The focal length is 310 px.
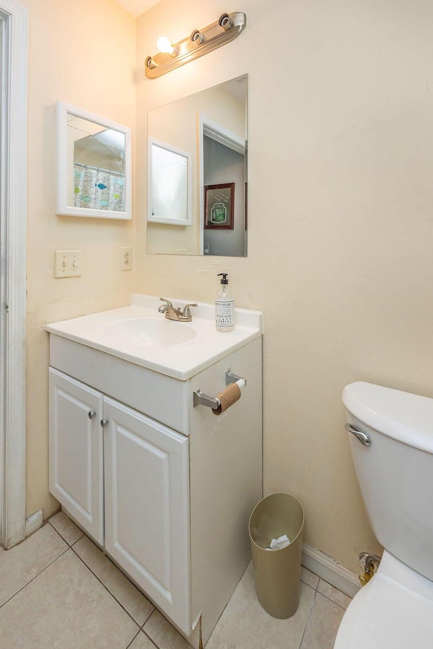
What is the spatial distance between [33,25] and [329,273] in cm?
139

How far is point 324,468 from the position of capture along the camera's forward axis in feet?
3.60

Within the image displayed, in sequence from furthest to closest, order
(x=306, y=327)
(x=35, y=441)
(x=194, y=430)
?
1. (x=35, y=441)
2. (x=306, y=327)
3. (x=194, y=430)

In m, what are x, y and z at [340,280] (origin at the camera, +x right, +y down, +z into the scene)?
(0.40, -0.14, 1.01)

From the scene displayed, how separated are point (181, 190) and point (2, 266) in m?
0.78

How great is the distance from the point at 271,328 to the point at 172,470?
599 millimetres

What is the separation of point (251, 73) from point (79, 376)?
1274 millimetres

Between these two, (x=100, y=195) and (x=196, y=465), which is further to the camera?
(x=100, y=195)

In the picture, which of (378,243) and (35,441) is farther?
(35,441)

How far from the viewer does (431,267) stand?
2.81 ft

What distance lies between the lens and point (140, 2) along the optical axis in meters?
1.40

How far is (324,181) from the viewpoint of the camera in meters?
1.00

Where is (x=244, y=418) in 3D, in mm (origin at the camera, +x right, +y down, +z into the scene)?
(97, 332, 1096)

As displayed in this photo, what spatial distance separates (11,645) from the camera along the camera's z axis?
3.04 feet

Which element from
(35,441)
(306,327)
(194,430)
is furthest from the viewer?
(35,441)

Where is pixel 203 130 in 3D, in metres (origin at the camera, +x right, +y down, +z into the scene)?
(-0.05, -0.80, 1.29)

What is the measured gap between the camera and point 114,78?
1426 millimetres

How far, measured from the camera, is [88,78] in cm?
133

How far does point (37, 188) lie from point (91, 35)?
2.39 feet

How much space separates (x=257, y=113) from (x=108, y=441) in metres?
1.27

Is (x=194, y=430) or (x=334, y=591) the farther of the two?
(x=334, y=591)

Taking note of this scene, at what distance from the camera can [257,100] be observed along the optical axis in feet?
3.69

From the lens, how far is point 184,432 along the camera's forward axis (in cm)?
82
